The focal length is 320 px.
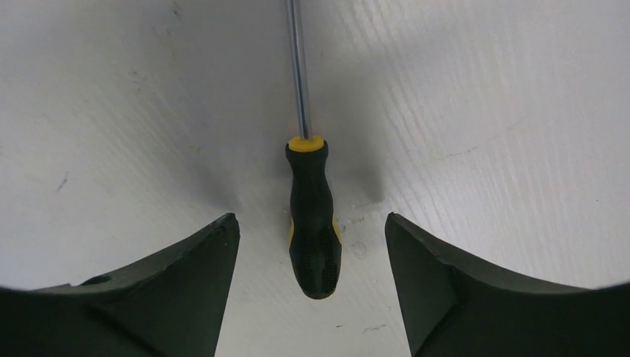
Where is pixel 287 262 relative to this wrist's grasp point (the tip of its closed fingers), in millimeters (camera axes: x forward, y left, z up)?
(26, 14, -26)

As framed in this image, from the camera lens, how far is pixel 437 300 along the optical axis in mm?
89

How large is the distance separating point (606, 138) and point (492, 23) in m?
0.09

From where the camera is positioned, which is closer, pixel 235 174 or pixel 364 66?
pixel 364 66

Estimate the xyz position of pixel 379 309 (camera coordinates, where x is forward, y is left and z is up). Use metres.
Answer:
(0.202, -0.040, -0.080)

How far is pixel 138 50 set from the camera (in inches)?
4.49

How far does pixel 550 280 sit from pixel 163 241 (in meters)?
0.23

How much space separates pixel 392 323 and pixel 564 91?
0.528 ft

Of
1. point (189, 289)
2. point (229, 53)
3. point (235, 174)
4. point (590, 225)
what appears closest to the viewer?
point (189, 289)

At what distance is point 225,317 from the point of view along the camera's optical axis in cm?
19.8

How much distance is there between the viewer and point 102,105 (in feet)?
0.41

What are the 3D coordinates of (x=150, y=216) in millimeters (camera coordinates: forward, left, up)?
(154, 80, -17)

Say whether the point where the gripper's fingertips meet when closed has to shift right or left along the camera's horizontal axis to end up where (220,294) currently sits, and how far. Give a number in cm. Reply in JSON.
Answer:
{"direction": "left", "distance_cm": 3.5}

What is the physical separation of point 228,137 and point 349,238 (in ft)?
0.26

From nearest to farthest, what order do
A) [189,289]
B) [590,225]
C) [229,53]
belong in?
[189,289] < [229,53] < [590,225]

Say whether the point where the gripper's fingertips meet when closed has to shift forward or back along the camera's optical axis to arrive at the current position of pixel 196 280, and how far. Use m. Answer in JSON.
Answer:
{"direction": "back", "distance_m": 0.052}

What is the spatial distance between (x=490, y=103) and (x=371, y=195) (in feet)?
0.21

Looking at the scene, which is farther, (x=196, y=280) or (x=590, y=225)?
(x=590, y=225)

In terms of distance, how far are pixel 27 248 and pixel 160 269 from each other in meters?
0.13

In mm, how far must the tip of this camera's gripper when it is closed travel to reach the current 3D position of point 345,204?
18

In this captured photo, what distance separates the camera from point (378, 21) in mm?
114

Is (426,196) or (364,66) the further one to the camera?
(426,196)

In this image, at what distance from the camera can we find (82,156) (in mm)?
135

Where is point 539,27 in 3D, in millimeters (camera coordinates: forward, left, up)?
(119, -84, 58)

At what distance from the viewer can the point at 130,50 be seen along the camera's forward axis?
4.48 inches

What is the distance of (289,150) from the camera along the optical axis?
0.13 meters

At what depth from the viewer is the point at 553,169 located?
0.15m
